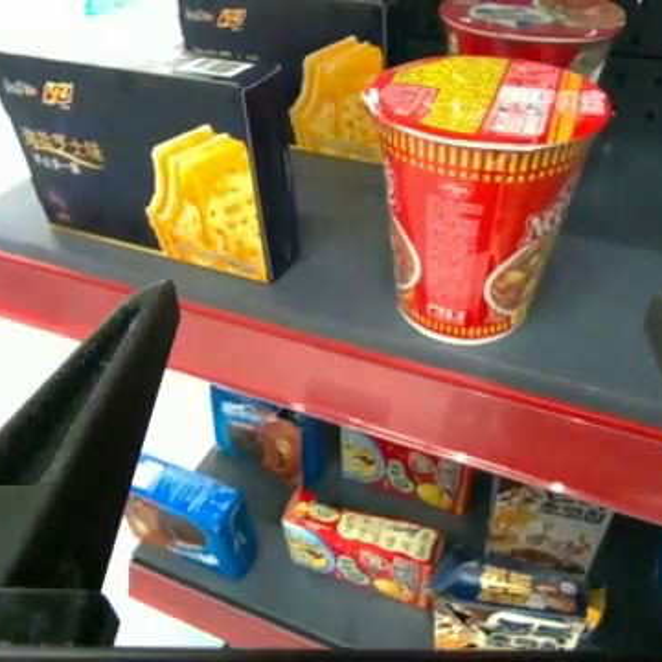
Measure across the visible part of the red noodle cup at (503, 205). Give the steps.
Real size: about 12.0 cm
Opposite edges: (479, 57), (523, 320)
Size in pixels = sqrt((523 - 479)^2 + (320 - 57)^2) = 267 px
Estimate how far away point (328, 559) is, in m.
0.587
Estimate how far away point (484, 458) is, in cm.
27.7
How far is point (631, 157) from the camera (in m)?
0.409
